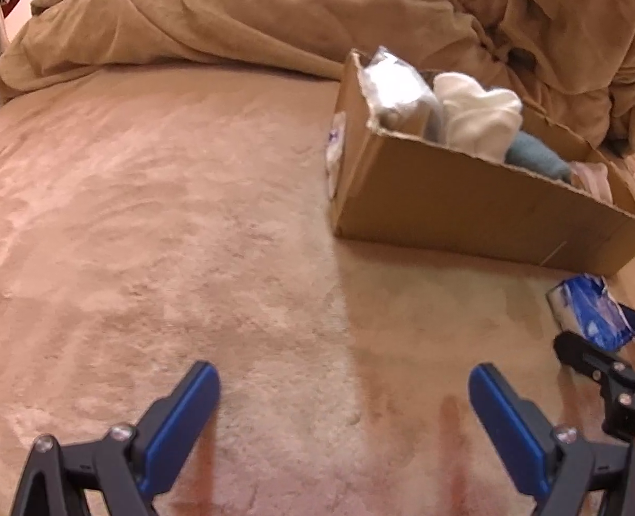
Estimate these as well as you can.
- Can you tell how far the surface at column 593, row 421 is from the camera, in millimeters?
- 115 mm
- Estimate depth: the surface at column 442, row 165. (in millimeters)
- 120 mm
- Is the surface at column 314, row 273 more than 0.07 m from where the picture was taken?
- Yes
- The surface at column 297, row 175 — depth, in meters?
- 0.197 m
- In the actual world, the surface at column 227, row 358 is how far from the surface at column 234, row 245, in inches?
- 2.3 in
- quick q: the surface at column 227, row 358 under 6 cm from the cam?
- No
